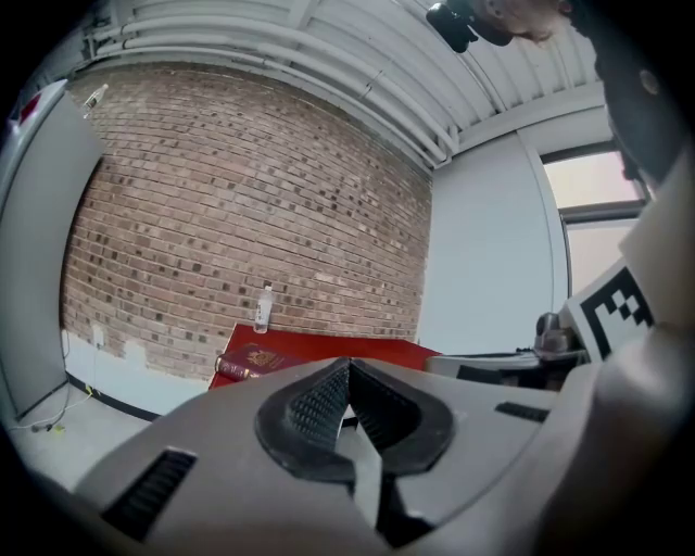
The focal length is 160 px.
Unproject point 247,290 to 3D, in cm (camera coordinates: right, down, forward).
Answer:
(-52.0, 6.8, 78.5)

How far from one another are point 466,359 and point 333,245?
3.226 ft

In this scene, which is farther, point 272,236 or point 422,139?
point 422,139

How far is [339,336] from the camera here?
3.454 feet

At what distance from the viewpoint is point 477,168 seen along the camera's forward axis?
3.933 feet

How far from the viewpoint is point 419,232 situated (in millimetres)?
1480

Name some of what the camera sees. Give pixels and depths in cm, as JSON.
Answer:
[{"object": "desk", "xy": [325, 351], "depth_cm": 69.7}]

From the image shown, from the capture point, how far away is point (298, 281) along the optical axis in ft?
3.021

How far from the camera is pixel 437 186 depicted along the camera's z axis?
1.596 metres

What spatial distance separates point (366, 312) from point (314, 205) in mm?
804

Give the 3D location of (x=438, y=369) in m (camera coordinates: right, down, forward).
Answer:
(0.080, 0.081, 0.121)

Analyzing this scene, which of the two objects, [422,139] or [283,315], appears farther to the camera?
[422,139]

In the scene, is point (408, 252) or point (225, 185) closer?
point (225, 185)

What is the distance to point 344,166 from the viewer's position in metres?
1.076

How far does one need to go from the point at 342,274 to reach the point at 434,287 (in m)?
0.923

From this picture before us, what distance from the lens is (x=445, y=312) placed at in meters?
1.274

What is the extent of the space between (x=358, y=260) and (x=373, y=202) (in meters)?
0.484

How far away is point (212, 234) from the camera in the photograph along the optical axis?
692 mm
